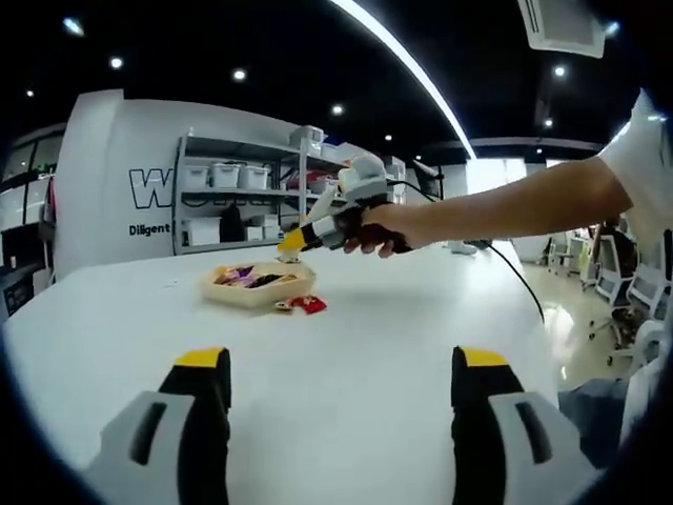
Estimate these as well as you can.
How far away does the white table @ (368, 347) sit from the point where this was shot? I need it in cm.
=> 19.3 centimeters
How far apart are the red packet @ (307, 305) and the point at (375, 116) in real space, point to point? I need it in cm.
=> 413.1 centimeters
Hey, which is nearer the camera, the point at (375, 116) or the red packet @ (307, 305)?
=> the red packet @ (307, 305)
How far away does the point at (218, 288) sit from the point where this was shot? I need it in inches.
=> 11.1 inches
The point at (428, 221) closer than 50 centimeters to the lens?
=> yes
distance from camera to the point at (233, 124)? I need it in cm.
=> 235.7 centimeters
